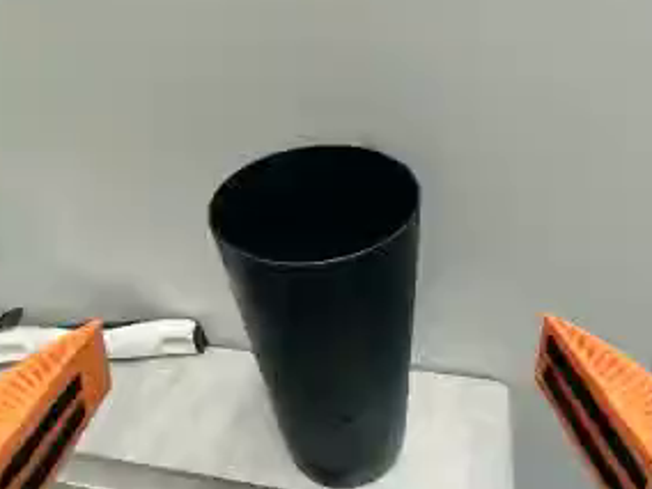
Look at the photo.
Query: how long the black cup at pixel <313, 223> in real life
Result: Judging from the image, the black cup at pixel <313, 223> is about 17.3cm long.
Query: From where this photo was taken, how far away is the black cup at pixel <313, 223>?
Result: In camera coordinates, the black cup at pixel <313, 223> has a depth of 27.9cm.
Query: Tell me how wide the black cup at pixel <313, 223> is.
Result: The black cup at pixel <313, 223> measures 7.2cm across.
